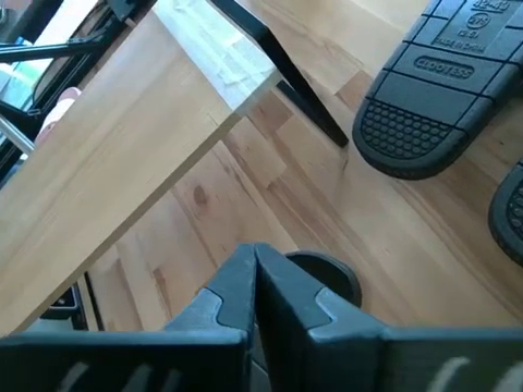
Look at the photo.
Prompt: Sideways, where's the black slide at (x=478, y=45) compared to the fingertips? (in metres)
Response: 0.170 m to the right or so.

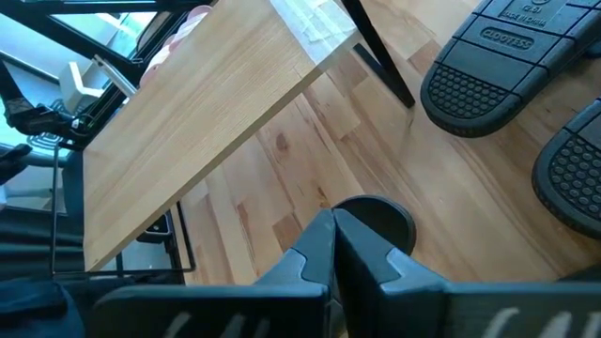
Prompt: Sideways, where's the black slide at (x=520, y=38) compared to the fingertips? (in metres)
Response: 0.161 m to the right or so.

